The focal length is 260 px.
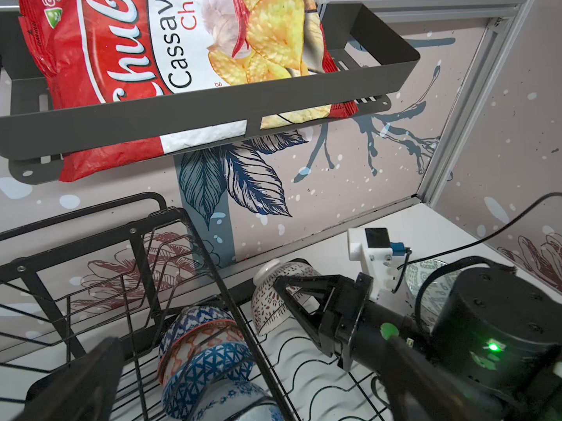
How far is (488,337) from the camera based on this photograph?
189 millimetres

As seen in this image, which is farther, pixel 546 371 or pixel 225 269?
pixel 225 269

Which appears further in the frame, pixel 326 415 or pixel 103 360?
pixel 326 415

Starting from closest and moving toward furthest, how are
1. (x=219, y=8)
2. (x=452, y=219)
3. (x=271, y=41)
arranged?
1. (x=219, y=8)
2. (x=271, y=41)
3. (x=452, y=219)

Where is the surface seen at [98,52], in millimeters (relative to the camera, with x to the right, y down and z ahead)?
(-141, -114, 182)

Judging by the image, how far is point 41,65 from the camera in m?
0.18

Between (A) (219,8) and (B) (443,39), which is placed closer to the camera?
(A) (219,8)

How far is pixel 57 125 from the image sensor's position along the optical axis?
15.6cm

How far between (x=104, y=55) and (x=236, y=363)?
313mm

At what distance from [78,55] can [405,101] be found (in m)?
0.58

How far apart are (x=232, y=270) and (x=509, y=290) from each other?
43.9 cm

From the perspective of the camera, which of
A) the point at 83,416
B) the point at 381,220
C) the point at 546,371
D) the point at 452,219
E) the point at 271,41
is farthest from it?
the point at 452,219

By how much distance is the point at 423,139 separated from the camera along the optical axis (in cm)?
68.2

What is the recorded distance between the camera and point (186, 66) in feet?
0.68

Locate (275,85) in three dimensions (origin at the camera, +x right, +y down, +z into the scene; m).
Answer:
(-0.006, -0.100, 0.222)

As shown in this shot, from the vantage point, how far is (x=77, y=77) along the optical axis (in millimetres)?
178

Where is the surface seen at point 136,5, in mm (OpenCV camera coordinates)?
(-115, -153, 190)

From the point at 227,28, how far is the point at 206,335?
30.4 cm

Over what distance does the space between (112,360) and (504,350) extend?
221 mm

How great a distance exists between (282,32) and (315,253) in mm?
423

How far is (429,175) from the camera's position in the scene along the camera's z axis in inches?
30.18

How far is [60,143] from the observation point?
0.17m

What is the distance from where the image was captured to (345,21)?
351mm
